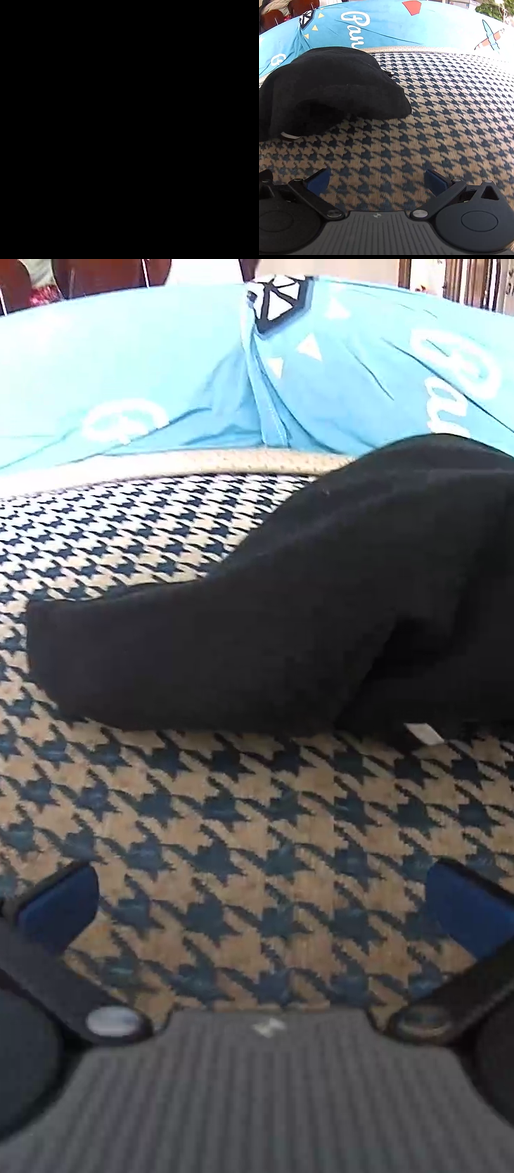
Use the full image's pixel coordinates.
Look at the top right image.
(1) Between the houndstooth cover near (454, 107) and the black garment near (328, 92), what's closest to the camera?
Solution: black garment
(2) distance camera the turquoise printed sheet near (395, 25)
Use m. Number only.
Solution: 0.358
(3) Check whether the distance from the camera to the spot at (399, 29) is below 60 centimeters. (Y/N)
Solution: Y
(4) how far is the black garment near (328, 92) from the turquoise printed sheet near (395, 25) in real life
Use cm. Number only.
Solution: 36.7
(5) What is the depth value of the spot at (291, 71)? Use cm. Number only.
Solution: 12.6
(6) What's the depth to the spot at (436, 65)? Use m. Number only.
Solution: 0.320
